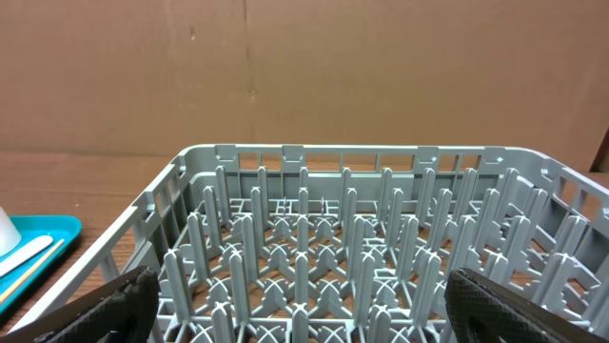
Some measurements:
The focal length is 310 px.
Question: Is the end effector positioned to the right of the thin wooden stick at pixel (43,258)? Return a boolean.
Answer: true

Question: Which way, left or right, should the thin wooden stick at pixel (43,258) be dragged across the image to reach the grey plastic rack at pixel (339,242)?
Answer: right

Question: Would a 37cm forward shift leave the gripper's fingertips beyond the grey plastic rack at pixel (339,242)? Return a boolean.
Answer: true

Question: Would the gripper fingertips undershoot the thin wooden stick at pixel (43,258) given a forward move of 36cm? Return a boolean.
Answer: false

